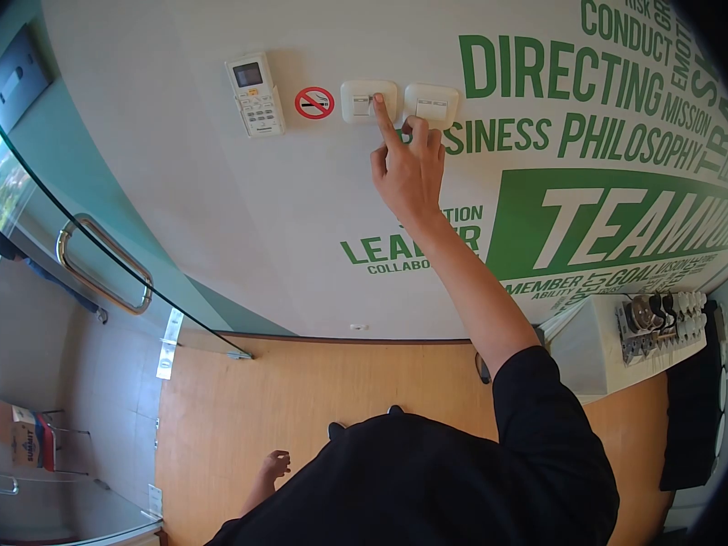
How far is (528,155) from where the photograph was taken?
0.427 meters

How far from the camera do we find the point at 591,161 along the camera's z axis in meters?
0.402

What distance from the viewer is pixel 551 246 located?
2.261 ft

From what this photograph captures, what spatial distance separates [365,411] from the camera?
1.422 m

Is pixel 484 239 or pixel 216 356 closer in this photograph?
pixel 484 239

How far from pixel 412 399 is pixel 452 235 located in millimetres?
1321

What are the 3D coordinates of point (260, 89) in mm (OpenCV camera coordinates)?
(-137, -255, 307)

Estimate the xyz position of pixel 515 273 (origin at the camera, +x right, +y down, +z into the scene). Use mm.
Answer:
(508, -1, 838)

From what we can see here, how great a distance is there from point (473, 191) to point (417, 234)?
0.769 feet

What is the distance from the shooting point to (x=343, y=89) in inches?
13.46

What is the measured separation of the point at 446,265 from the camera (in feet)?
1.271

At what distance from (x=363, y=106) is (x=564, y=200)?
50.4cm

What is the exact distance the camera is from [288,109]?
366 mm

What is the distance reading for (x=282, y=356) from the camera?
1.552m

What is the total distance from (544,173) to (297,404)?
1.551m

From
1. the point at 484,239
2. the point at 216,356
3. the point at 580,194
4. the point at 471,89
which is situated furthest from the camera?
the point at 216,356

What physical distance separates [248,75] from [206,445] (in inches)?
72.68

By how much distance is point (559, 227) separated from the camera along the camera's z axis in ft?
2.008

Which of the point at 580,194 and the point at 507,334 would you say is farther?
the point at 580,194

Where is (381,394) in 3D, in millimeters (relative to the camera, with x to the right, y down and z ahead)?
(106, 690, 1489)

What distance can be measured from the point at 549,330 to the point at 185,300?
1700 millimetres

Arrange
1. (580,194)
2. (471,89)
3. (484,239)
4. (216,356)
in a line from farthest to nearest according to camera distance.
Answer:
(216,356) > (484,239) > (580,194) > (471,89)
